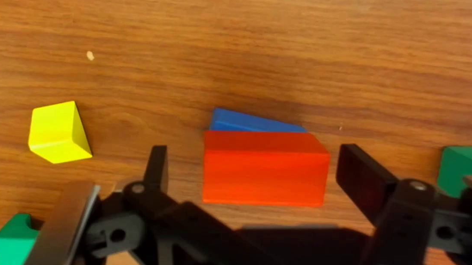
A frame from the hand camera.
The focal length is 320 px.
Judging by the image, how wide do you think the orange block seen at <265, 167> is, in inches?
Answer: About 1.6 in, judging by the image.
